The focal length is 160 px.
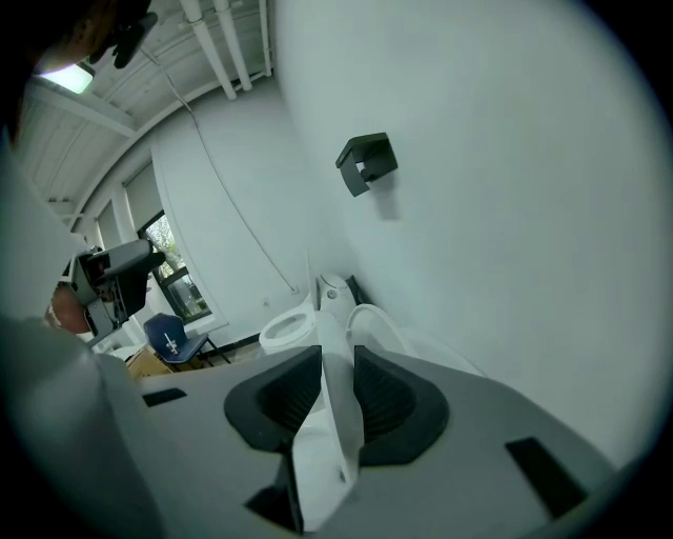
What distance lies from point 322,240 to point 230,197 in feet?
3.10

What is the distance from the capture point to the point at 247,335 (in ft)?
5.12

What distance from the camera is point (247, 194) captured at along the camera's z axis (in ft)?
4.08

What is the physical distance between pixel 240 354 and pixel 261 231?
1.30m

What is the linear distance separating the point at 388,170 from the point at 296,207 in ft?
3.72

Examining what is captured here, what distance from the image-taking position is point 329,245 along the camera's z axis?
4.922 feet

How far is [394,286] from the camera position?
66.8cm

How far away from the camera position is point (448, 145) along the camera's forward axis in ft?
0.66

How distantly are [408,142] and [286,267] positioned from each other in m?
1.38

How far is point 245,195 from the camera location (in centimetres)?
124.2

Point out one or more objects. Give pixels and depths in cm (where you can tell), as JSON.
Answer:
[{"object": "raised toilet seat", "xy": [327, 454]}, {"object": "small black boxy holder", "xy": [367, 161], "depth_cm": 45.6}]

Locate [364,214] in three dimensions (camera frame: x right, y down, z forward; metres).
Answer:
(0.122, -0.240, 0.674)

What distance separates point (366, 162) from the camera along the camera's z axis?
0.47 m

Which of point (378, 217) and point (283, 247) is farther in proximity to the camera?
point (283, 247)

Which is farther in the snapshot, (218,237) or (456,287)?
(218,237)

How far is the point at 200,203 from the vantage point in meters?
1.16

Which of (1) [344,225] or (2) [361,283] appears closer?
(1) [344,225]

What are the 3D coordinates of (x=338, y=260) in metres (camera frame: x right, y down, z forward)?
(0.013, -0.081, 1.550)
